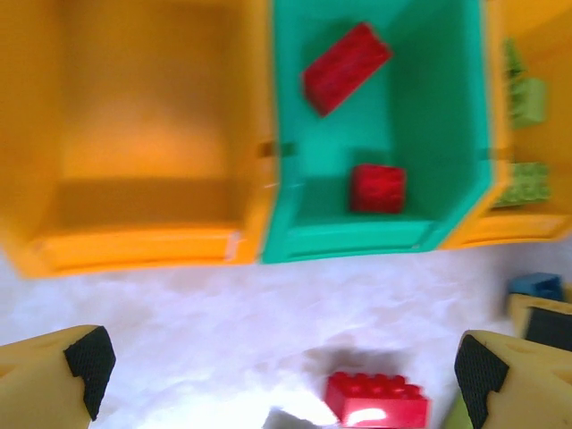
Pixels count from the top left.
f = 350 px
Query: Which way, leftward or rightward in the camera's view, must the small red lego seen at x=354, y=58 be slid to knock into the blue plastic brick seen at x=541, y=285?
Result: rightward
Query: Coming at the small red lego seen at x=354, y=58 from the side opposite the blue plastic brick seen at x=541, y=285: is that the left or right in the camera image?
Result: left
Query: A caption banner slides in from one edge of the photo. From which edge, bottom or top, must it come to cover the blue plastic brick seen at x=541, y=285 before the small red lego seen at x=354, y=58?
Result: bottom
